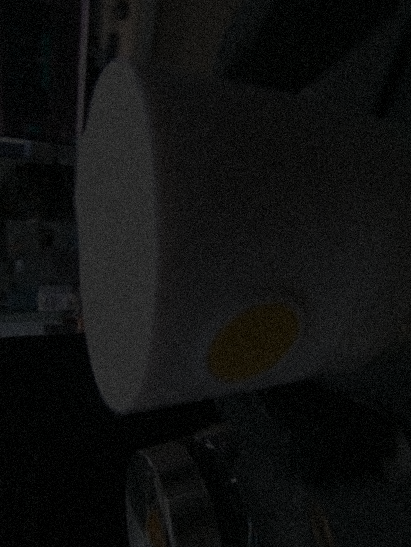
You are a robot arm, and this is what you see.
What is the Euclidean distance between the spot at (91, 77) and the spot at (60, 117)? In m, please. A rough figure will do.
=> 0.2
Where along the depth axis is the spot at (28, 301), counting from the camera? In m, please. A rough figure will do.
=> 5.4
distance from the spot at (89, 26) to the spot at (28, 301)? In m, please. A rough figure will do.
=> 4.6
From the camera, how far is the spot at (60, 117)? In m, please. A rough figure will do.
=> 1.7
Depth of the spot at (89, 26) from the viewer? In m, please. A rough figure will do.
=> 1.6
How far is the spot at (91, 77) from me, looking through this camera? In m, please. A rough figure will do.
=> 1.7
